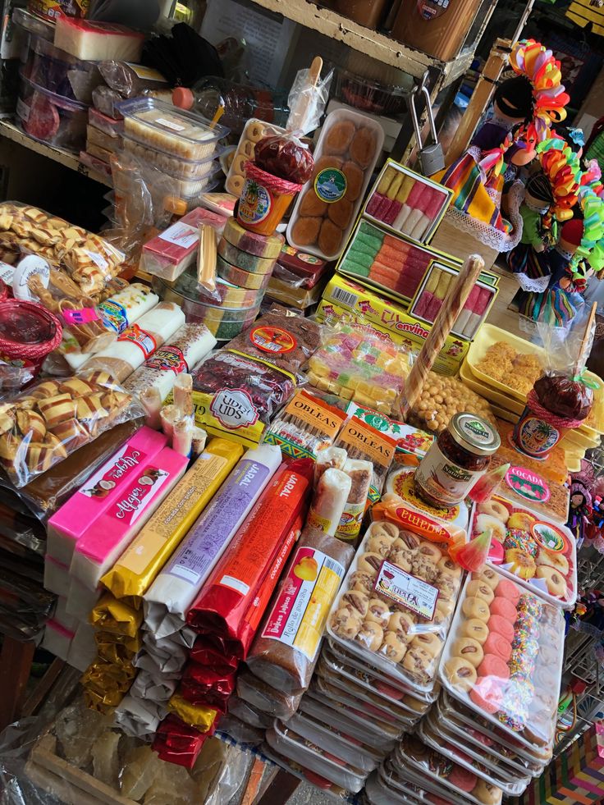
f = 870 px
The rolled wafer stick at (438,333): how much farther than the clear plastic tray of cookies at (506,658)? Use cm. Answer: Around 17.9 cm.
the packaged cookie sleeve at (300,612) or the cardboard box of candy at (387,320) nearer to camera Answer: The packaged cookie sleeve.
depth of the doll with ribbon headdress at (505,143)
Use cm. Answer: Around 126.2 cm.
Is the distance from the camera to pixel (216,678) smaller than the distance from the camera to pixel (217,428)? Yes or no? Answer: Yes.
